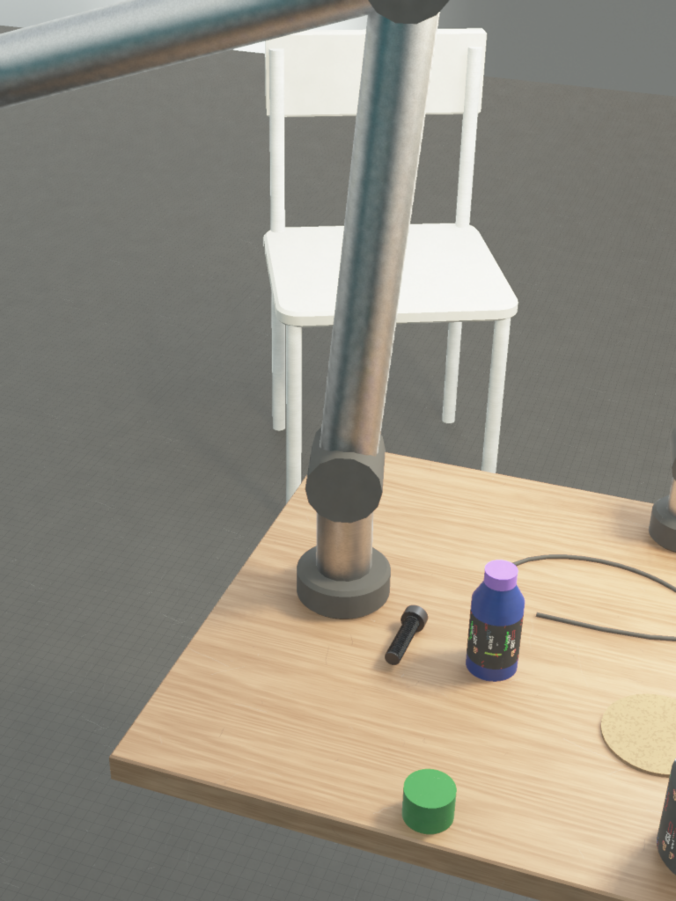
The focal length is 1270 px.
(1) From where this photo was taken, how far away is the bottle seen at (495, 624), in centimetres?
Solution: 115.5
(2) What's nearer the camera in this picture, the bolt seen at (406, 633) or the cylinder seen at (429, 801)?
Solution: cylinder
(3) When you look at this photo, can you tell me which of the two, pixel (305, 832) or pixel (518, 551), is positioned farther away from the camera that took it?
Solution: pixel (518, 551)
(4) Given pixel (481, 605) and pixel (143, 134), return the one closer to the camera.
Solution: pixel (481, 605)
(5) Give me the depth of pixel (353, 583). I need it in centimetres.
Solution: 125.8
